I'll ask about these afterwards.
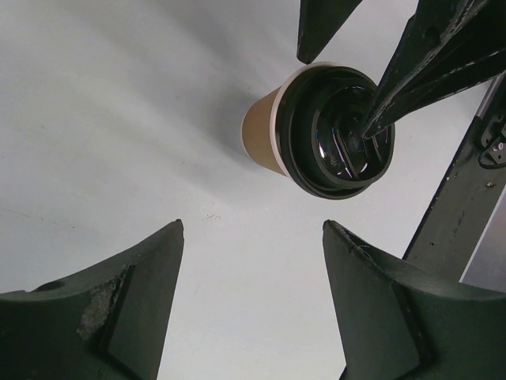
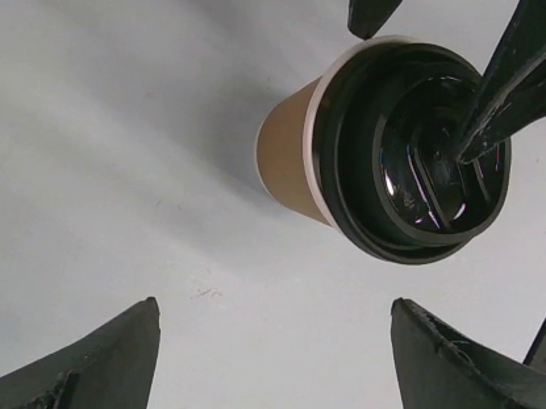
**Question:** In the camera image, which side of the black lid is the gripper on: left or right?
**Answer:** left

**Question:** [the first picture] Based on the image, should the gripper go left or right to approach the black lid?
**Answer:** right

